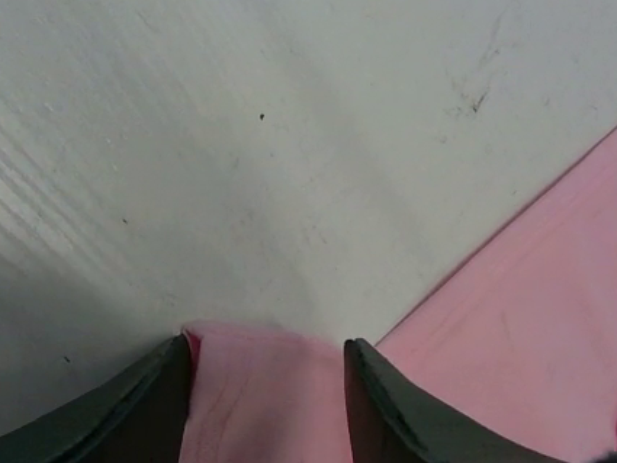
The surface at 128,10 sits 0.141 meters from the camera.
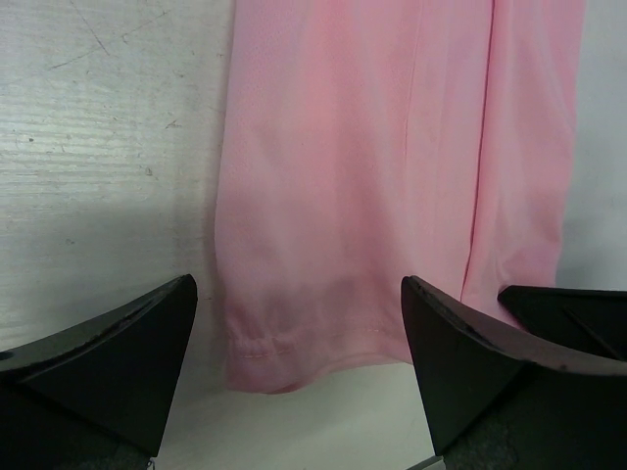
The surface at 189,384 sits 0.157 meters from the camera.
